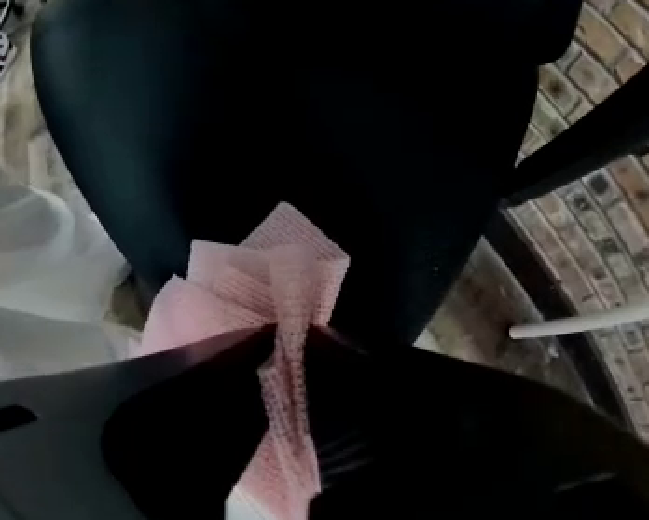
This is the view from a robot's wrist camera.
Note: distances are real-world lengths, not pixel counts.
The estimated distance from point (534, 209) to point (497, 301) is 0.230 m.
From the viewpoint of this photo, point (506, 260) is 0.673 m away.
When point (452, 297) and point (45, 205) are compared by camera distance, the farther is point (452, 297).
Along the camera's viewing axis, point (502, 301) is 0.666 m out.
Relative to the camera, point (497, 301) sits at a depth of 0.665 m.
